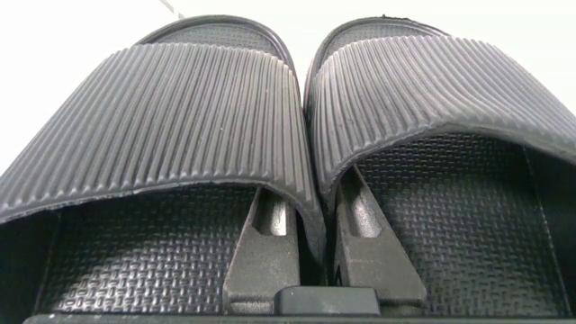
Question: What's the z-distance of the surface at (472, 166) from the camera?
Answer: It's about 0.114 meters away.

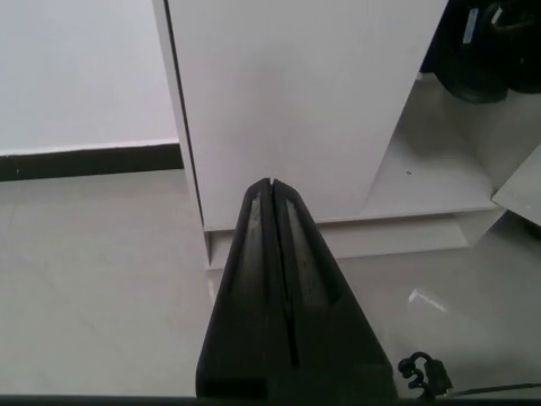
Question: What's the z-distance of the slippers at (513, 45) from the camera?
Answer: It's about 0.330 meters away.

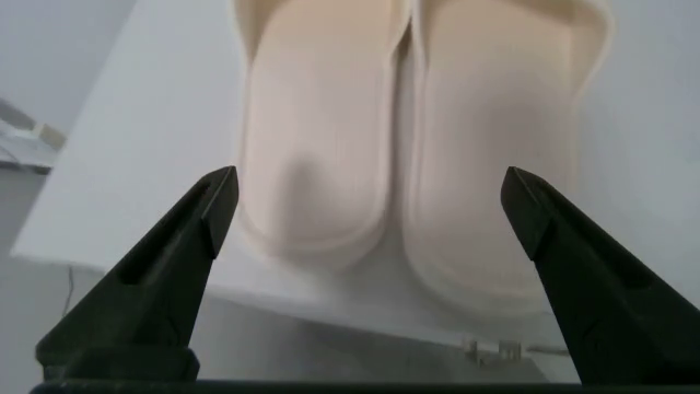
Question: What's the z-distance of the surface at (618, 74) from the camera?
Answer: It's about 0.184 meters away.

